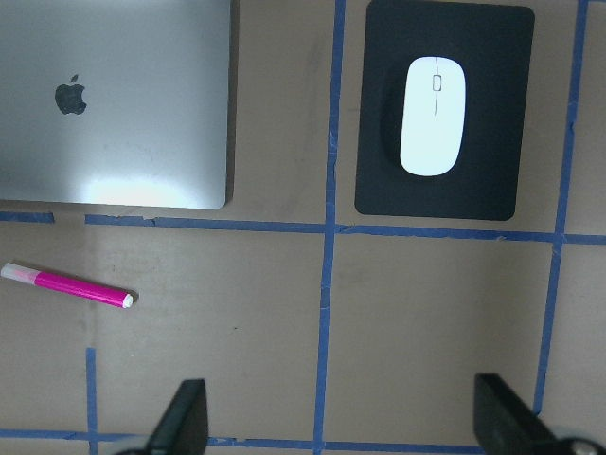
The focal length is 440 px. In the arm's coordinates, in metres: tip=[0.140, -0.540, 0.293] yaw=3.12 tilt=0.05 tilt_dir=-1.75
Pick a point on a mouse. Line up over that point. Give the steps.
Mouse: pixel (433, 116)
Where the gripper would land: (315, 265)
Gap right in the picture: about 0.113 m
Gap up in the picture: about 0.144 m
Picture right, in the arm's axes = (cos(yaw), sin(yaw)) = (cos(3.12), sin(3.12)) = (-1.000, 0.022)
Picture up, in the arm's axes = (-sin(yaw), cos(yaw)) = (-0.022, -1.000)
Move = gap right * picture right + gap up * picture up = 0.113 * (-1.000, 0.022) + 0.144 * (-0.022, -1.000) = (-0.116, -0.142) m
Target = tip + move = (0.140, -0.540) + (-0.116, -0.142) = (0.024, -0.682) m
Length of the move = sqrt((-0.116)^2 + (-0.142)^2) = 0.183 m
Lined up already (within 0.02 m)? 0.183 >= 0.02, so no
